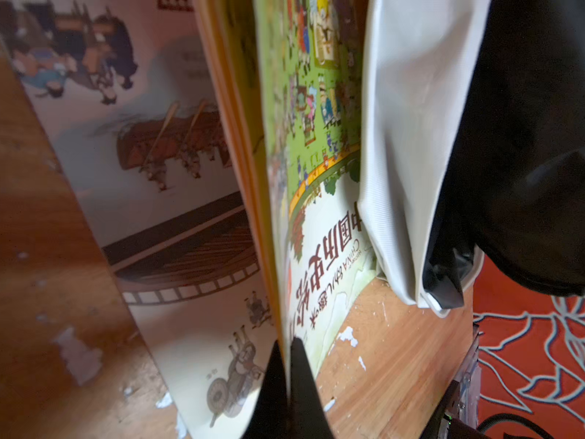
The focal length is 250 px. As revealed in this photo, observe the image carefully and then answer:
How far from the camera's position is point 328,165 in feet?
0.464

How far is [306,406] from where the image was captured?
0.064 m

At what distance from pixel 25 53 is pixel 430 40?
0.529 feet

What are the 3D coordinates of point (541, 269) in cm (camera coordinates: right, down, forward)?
(21.1, 3.9, 21.6)

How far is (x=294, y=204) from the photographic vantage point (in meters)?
0.118

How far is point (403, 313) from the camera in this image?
27.4 centimetres

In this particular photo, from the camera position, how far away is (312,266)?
14.0 centimetres

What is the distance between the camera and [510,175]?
0.597ft

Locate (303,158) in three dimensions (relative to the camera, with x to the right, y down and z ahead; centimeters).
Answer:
(0.5, -2.8, 12.2)

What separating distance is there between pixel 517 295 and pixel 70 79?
754 millimetres

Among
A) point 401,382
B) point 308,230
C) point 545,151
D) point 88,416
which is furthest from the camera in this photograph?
point 401,382

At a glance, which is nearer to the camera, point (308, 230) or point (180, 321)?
point (180, 321)

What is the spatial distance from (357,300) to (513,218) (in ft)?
0.453

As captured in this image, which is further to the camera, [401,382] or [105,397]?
[401,382]

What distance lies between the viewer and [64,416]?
8.1cm

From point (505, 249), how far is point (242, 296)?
0.245 m

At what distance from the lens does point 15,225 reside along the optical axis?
0.233 ft

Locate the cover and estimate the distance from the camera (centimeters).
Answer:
(321,124), 13.1 centimeters
